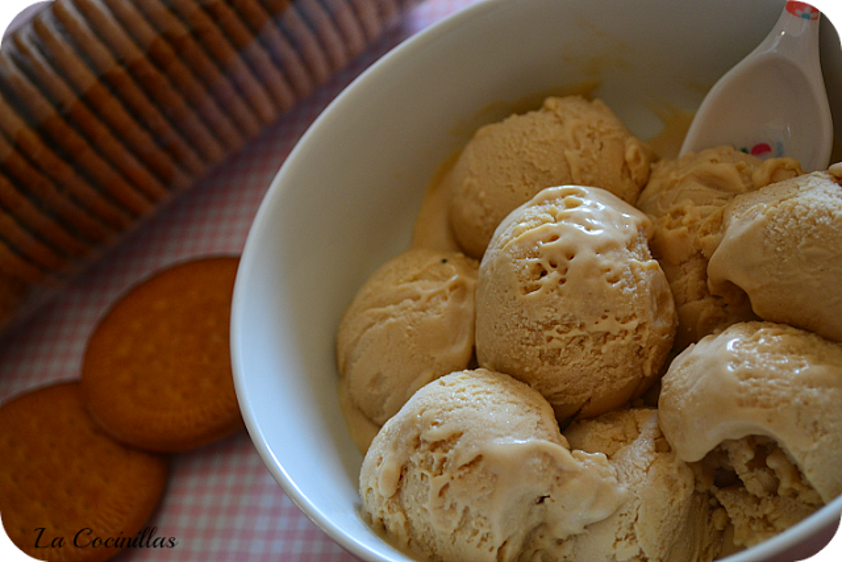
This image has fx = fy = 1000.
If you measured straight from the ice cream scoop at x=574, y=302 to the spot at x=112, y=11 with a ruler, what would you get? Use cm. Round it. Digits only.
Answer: 16
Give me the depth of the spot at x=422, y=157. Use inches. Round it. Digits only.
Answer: 11
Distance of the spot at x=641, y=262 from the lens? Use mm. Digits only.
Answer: 227
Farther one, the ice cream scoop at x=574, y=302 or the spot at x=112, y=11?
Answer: spot at x=112, y=11
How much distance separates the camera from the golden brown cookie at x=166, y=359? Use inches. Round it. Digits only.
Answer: 11
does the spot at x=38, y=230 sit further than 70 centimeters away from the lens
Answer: Nope.
